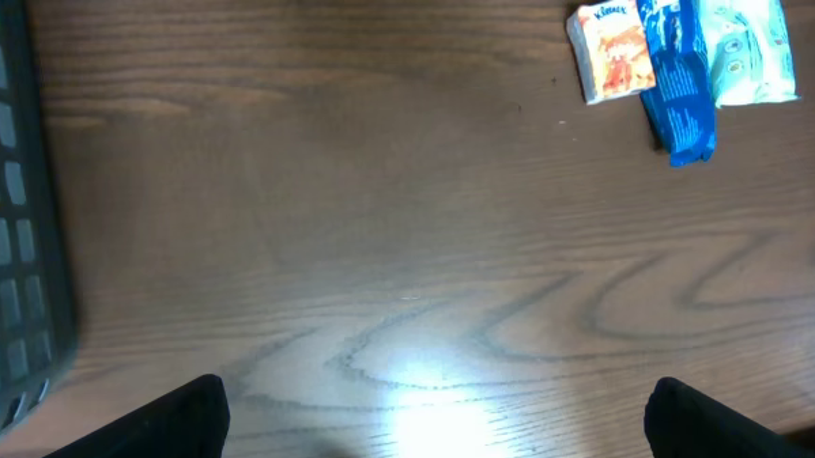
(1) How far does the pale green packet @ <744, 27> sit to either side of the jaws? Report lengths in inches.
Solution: 10.4in right to line up with the pale green packet @ <744, 27>.
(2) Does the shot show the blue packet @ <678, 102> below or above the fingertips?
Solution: The blue packet @ <678, 102> appears above the fingertips in the shot.
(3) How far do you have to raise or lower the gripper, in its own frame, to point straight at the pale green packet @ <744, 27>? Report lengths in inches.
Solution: The up/down move of the end effector in its own frame that lines it up with the pale green packet @ <744, 27> is 3.0in up.
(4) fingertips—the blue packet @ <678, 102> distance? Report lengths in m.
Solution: Looks like 0.371m.
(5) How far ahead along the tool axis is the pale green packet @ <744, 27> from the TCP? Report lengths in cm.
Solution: That'd be 34.6cm.
